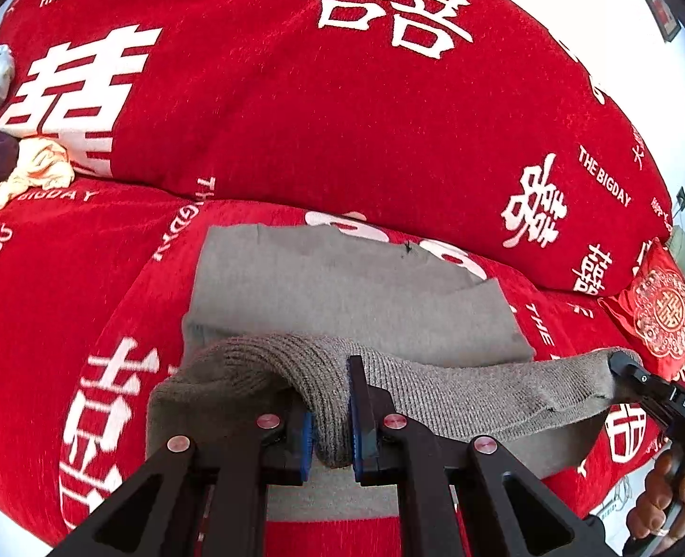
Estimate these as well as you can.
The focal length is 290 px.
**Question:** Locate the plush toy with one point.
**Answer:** I can't tell, because I don't see any plush toy.

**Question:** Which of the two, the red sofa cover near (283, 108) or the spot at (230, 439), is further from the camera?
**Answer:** The red sofa cover near (283, 108) is deeper.

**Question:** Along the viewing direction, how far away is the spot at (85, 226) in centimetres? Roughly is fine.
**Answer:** Its depth is about 28 cm.

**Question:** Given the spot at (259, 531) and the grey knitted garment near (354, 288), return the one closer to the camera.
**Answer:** The spot at (259, 531) is in front.

